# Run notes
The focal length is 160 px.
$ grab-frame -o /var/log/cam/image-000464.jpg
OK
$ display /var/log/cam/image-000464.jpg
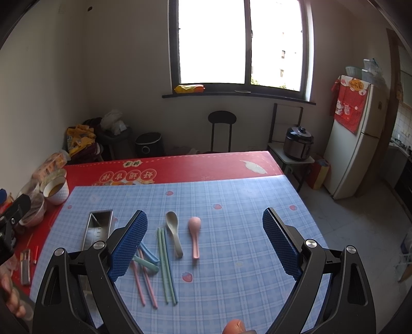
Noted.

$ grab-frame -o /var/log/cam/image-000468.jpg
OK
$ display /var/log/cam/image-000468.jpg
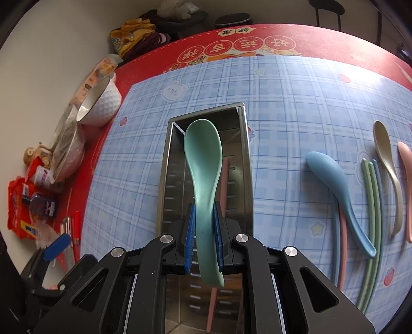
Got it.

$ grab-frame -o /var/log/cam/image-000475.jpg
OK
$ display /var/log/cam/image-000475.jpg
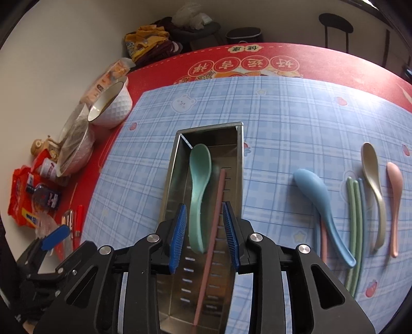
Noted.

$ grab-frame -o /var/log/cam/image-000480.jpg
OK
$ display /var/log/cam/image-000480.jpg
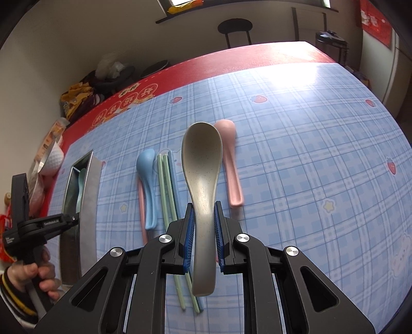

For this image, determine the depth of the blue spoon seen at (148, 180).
Roughly 225 millimeters from the viewpoint.
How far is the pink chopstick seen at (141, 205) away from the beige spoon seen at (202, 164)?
Around 129 millimeters.
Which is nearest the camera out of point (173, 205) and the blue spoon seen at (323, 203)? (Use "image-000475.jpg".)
Should be the blue spoon seen at (323, 203).
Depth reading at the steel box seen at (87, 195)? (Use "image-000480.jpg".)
Depth: 229 millimeters.
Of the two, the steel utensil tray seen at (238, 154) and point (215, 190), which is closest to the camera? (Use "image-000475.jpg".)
Pretty sure it's the steel utensil tray seen at (238, 154).
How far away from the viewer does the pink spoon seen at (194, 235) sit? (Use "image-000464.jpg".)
412 millimeters.
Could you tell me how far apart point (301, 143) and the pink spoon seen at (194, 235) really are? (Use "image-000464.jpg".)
Around 1200 millimeters, point to point.
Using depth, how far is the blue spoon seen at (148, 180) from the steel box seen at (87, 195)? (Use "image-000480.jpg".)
Around 132 millimeters, point to point.
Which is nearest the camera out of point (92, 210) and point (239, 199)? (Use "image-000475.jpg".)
point (239, 199)
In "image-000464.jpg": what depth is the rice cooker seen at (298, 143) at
I'd say 1164 millimeters.
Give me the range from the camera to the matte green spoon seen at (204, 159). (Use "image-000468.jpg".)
The matte green spoon seen at (204, 159) sits about 136 millimeters away.
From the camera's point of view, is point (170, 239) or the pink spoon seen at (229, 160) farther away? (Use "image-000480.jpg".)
The pink spoon seen at (229, 160), I'd say.
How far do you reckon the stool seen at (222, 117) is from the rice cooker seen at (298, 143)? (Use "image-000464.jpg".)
~698 millimeters
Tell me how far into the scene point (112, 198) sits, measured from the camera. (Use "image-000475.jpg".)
Roughly 281 millimeters from the viewpoint.
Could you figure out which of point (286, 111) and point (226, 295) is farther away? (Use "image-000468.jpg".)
My answer is point (286, 111).
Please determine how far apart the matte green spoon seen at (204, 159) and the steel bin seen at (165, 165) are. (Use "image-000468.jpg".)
Somewhere around 57 millimeters.
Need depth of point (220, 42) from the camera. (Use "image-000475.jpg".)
Roughly 854 millimeters.
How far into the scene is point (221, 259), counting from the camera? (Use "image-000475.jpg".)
Somewhere near 170 millimeters.
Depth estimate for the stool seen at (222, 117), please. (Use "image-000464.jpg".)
Looks like 1304 millimeters.
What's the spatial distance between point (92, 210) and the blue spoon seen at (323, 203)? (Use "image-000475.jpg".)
Around 426 millimeters, point to point.
